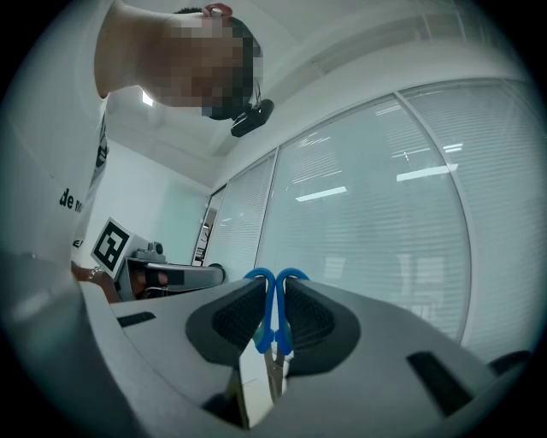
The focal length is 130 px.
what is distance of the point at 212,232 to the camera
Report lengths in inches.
63.8 inches.
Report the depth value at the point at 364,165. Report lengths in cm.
52.4 centimetres.
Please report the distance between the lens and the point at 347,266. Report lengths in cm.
46.1 centimetres.
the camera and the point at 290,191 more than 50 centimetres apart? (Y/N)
Y.
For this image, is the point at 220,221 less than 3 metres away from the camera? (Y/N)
Y.
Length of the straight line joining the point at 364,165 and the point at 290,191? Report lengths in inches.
18.1 inches.
